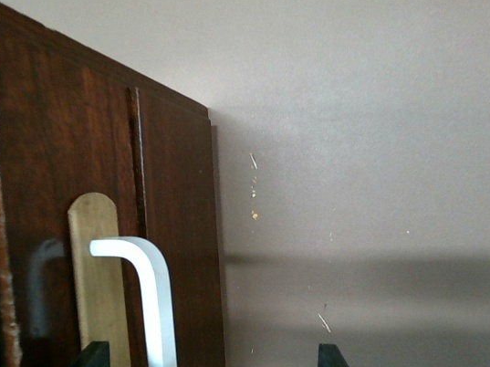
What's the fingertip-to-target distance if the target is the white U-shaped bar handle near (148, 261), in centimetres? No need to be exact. 6cm in a straight line.
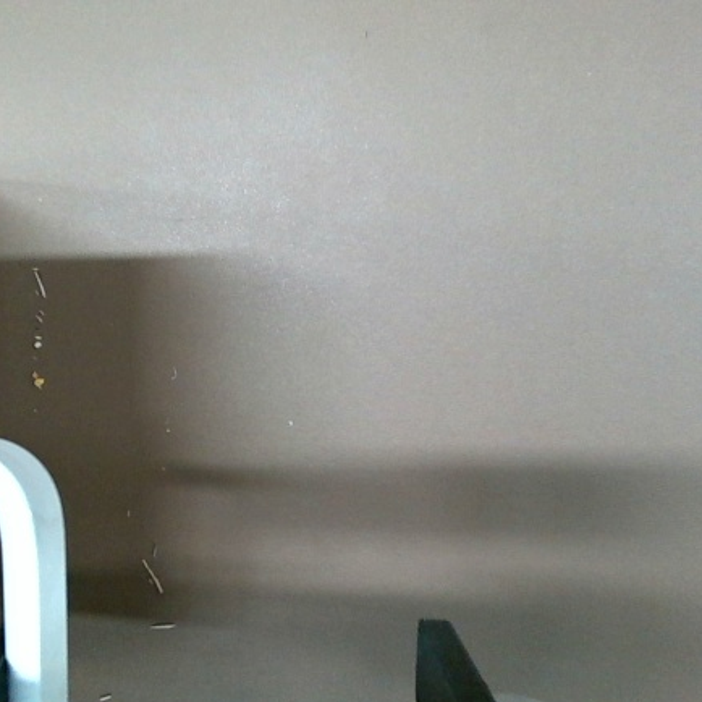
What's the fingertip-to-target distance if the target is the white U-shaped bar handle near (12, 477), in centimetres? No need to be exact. 8cm in a straight line.
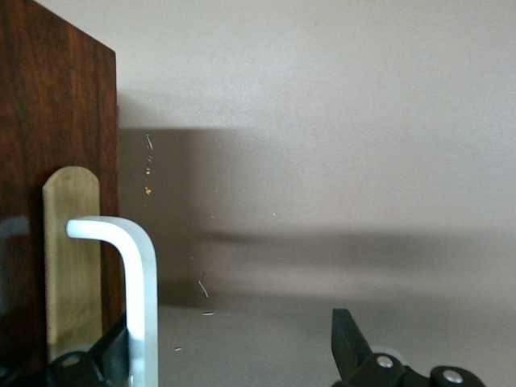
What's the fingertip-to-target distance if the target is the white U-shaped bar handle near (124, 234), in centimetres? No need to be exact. 8cm in a straight line.
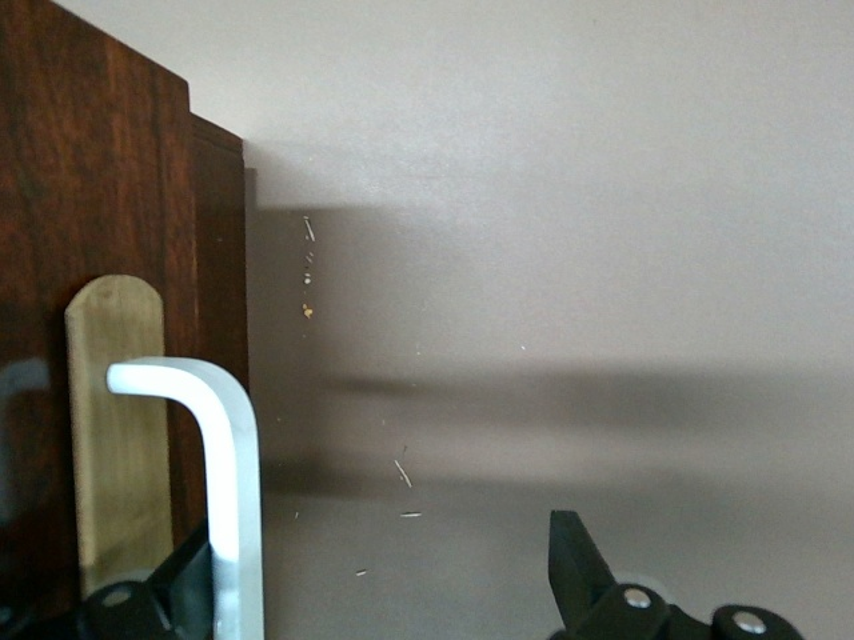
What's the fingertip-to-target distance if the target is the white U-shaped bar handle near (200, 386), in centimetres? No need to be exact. 8cm in a straight line.
